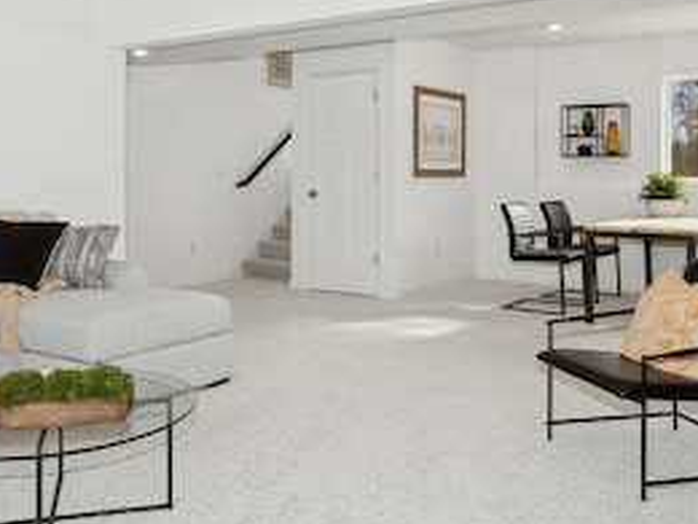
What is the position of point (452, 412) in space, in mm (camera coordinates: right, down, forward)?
(470, 672, 4009)

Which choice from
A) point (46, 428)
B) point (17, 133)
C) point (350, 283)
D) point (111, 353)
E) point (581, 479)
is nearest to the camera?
point (46, 428)

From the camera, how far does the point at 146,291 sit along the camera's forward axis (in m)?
4.49

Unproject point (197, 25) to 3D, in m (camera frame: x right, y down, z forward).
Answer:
(-1.04, -1.61, 5.45)

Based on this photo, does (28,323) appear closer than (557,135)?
Yes

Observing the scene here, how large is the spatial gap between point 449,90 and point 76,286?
463 cm

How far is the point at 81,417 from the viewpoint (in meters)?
2.56

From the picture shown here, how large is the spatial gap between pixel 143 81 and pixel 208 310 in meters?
4.08

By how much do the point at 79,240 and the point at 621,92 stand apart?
17.6 feet

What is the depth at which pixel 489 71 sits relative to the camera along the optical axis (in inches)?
332

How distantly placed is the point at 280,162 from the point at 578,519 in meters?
6.84

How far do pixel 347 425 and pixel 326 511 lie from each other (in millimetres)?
914

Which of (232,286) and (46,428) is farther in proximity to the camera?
(232,286)

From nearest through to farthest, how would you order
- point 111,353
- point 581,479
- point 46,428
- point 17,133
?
point 46,428 < point 581,479 < point 111,353 < point 17,133

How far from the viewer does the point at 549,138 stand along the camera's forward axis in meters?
8.24

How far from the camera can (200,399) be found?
13.8 feet

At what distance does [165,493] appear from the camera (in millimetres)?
3024

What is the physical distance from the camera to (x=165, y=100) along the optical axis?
7918 mm

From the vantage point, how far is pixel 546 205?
7.02 meters

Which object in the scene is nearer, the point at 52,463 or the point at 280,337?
the point at 52,463

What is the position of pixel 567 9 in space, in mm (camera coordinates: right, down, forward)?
(1416, -1647, 5270)

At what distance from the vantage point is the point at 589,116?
7.94 metres

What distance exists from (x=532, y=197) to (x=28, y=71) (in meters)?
5.06
